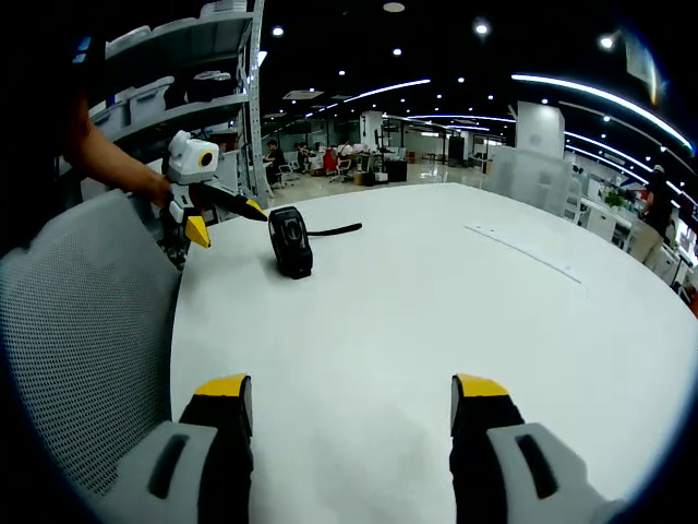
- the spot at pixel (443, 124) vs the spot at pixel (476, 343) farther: The spot at pixel (443, 124).
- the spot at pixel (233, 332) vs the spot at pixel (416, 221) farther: The spot at pixel (416, 221).
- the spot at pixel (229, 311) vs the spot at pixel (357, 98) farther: The spot at pixel (357, 98).
